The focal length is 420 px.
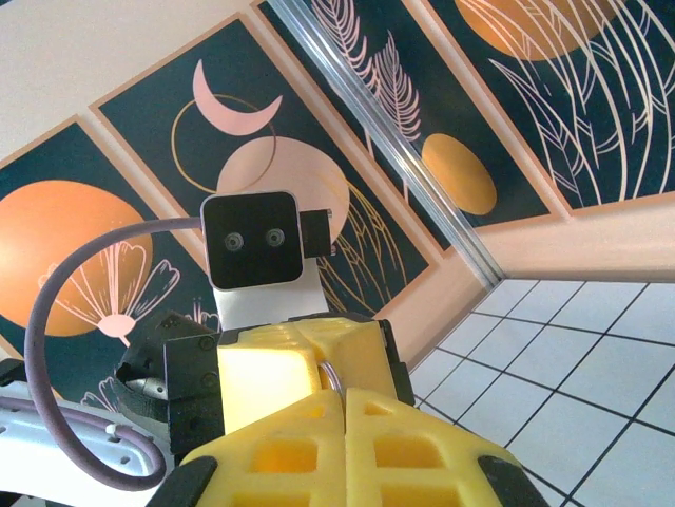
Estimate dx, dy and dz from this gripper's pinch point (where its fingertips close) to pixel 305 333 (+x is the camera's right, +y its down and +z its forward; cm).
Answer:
(-1.2, -1.1, 3.6)

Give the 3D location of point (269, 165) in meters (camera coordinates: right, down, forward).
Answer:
(-0.129, -0.176, 0.792)

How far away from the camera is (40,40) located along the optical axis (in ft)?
2.280

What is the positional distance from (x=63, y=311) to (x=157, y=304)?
0.486ft

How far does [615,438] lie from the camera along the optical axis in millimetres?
398

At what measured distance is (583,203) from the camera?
22.70 inches

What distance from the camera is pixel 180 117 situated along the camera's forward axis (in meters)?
0.753

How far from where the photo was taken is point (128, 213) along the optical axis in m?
0.726

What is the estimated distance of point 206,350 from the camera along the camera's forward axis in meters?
0.173

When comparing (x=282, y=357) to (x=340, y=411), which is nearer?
(x=340, y=411)

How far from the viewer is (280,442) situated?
7.1cm

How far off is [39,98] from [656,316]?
961 mm

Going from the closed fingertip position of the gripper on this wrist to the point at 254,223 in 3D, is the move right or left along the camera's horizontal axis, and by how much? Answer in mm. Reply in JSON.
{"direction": "left", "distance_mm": 39}

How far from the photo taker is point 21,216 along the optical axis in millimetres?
681

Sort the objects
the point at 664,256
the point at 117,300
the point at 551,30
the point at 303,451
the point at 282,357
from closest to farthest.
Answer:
the point at 303,451, the point at 282,357, the point at 551,30, the point at 664,256, the point at 117,300

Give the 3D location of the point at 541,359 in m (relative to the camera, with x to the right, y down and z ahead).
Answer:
(0.278, 0.138, 0.563)

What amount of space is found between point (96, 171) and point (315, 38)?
1.542ft

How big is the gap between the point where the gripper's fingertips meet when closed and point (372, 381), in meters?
0.024

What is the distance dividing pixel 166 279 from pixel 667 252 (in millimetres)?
756

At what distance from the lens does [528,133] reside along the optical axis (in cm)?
57.3

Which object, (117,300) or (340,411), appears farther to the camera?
(117,300)

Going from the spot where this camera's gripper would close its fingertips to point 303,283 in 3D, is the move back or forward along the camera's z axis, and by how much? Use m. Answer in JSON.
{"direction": "forward", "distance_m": 0.110}

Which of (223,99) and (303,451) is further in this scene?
(223,99)

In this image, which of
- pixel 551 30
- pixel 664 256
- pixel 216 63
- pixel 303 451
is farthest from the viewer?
pixel 216 63

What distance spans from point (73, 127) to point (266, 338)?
761 millimetres

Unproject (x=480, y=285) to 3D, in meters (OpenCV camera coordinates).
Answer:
(0.307, 0.060, 0.892)

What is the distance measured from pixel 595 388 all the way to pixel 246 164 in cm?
64.5
